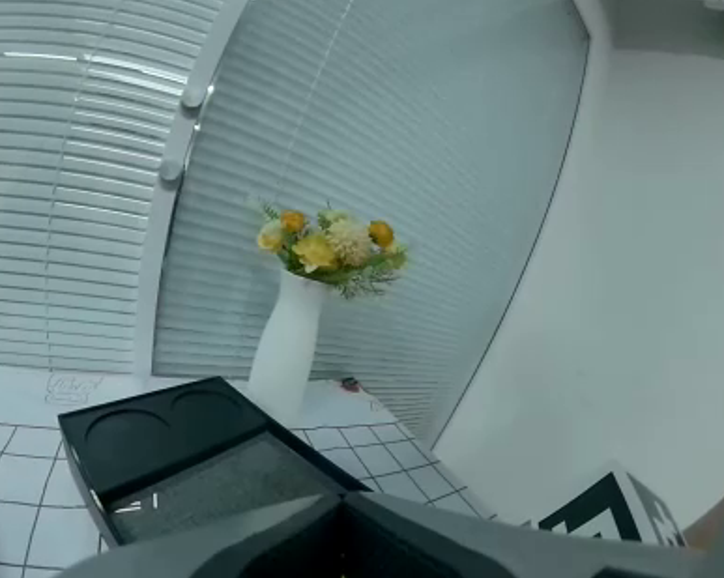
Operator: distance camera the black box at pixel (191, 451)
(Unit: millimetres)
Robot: 200 millimetres.
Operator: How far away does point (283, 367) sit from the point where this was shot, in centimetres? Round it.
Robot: 39 centimetres.
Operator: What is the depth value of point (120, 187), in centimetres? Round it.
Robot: 34 centimetres.
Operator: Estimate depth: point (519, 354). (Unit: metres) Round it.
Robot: 0.97 metres.
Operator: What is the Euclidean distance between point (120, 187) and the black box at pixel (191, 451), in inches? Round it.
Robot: 15 inches.
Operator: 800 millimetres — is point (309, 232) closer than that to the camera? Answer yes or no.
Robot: Yes.
